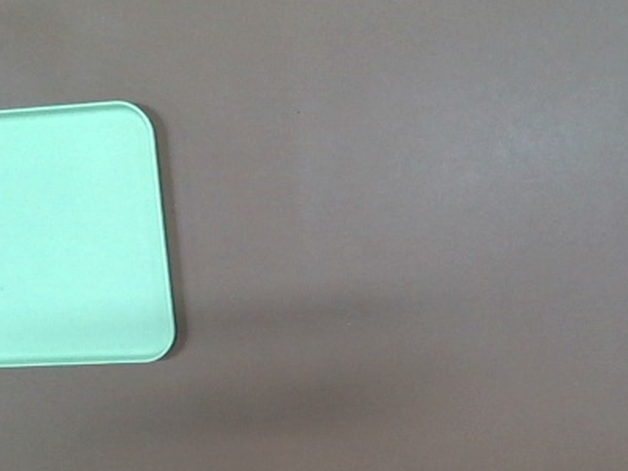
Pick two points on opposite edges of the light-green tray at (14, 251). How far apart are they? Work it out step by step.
True span: about 26.8 cm
Edges: (8, 110), (18, 365)
Apparent span = sqrt((18 - 8)^2 + (365 - 110)^2) = 255 px
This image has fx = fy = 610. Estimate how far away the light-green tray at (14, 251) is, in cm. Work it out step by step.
Distance from the camera = focal length * true span / apparent span = 610 * 26.8 / 255 = 64.1 cm
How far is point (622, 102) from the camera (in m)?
0.568
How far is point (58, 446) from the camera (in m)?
0.681
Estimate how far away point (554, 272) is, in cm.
60.1
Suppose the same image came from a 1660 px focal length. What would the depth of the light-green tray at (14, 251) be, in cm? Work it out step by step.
Distance from the camera = focal length * true span / apparent span = 1660 * 26.8 / 255 = 174.5 cm
